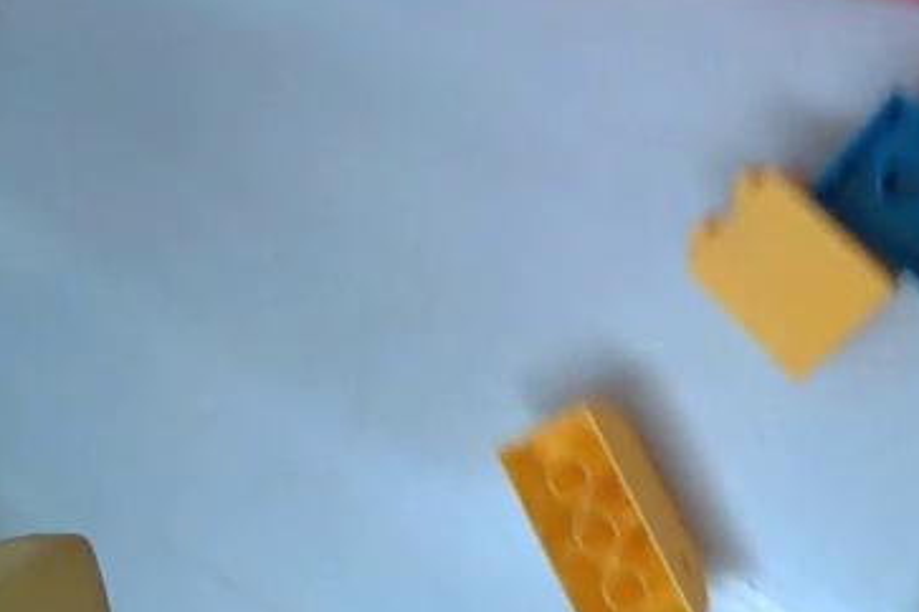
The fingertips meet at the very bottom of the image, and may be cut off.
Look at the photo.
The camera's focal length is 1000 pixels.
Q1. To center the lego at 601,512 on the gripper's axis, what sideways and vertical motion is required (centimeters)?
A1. 0.3 to the right, 10.9 down

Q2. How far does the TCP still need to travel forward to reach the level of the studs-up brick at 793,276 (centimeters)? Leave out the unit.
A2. 13.0

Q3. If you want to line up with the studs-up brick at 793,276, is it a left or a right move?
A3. right

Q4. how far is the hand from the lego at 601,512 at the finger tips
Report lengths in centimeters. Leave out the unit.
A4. 16.9

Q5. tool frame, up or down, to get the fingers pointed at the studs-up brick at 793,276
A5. down

